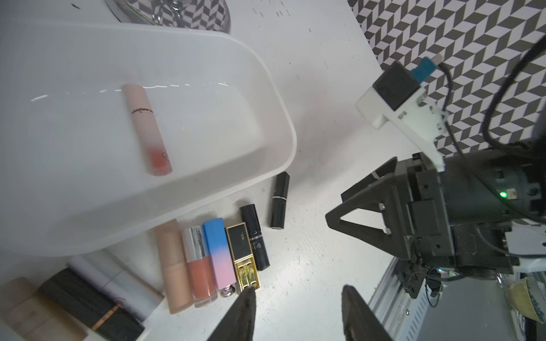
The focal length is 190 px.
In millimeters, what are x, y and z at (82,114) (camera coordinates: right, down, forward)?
(-210, -66, 193)

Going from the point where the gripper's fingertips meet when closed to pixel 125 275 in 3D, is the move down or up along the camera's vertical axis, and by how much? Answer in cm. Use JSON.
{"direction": "down", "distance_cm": 2.8}

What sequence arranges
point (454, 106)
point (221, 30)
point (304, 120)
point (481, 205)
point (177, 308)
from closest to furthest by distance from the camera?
point (481, 205) < point (177, 308) < point (221, 30) < point (304, 120) < point (454, 106)

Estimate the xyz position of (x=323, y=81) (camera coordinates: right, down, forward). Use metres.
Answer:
(0.073, -0.207, 0.410)

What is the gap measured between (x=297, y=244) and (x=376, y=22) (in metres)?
0.632

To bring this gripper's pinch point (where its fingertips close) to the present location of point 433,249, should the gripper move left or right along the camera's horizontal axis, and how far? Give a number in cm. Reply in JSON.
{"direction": "right", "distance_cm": 11.2}

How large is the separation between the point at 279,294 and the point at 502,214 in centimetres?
23.9

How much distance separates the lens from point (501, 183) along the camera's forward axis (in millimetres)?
138

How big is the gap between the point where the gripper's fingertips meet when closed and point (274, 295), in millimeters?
181

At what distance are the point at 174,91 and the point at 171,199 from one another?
13.2 centimetres

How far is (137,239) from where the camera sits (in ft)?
0.637

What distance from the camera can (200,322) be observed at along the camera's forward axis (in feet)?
0.676

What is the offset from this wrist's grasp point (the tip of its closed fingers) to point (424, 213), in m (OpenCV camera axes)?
(0.103, -0.029, 0.052)

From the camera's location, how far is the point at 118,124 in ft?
0.677

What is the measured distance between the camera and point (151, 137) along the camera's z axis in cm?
20.8

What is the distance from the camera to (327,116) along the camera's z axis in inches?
15.32

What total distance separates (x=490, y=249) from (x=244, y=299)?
392 mm

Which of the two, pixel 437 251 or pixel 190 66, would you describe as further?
pixel 190 66

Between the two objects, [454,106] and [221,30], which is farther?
[454,106]

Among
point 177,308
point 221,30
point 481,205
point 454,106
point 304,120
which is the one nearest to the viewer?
point 481,205

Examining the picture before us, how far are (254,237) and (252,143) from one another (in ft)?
0.426

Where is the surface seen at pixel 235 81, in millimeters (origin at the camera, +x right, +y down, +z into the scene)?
(-80, -142, 282)

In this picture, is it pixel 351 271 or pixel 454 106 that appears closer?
pixel 351 271

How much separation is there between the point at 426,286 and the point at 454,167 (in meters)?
0.367

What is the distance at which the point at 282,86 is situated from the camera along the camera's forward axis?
13.63 inches

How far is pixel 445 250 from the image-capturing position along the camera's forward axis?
146mm

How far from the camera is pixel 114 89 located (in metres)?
0.210
